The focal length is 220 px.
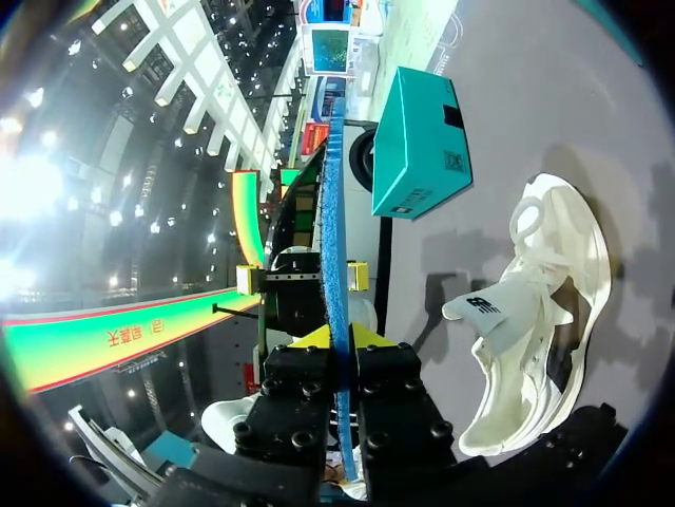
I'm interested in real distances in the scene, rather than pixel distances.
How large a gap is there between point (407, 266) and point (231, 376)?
25.129 feet

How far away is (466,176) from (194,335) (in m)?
7.06

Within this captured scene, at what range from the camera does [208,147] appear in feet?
17.58

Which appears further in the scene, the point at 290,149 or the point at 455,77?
the point at 290,149

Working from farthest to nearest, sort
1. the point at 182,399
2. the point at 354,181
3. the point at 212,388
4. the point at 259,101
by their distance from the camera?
the point at 259,101 → the point at 212,388 → the point at 182,399 → the point at 354,181

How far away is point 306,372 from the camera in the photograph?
0.229 feet

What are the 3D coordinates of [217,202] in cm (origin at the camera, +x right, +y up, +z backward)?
(-374.3, 126.9, -606.8)

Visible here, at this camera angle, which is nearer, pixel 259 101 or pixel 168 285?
pixel 168 285

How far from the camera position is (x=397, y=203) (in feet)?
1.85

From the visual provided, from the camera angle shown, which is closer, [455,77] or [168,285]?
[455,77]

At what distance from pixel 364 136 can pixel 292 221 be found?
146.1 cm

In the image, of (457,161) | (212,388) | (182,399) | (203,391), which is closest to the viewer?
(457,161)

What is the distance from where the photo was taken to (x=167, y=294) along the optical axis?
441.5cm

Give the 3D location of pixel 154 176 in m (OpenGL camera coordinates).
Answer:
(-4.411, 1.587, -3.790)

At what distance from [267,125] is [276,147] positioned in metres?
0.89

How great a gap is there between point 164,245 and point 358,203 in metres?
4.94

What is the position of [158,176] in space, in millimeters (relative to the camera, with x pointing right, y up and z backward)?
(-4369, 1609, -3910)

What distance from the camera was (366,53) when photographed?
416.0 cm

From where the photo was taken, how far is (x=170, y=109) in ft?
11.97

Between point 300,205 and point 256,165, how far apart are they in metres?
5.06

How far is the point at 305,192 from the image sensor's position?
2.70 meters

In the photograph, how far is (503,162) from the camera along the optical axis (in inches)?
10.53

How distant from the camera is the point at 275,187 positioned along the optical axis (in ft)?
21.36
